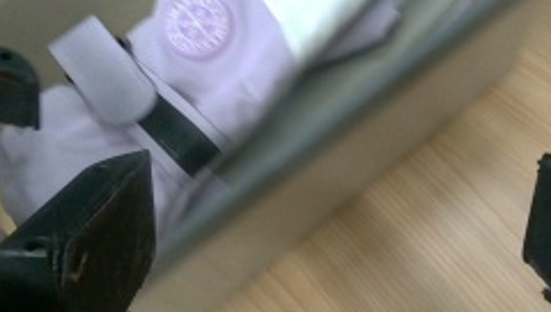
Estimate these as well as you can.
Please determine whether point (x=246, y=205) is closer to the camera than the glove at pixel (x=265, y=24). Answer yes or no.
yes
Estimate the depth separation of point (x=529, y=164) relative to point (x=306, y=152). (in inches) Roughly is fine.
3 in more distance.
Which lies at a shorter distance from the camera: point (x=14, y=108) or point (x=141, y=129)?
Point (x=14, y=108), by the look of it.
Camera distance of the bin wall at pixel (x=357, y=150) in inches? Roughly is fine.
Maybe 8 in.
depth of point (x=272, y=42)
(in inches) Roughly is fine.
That's 8 in.
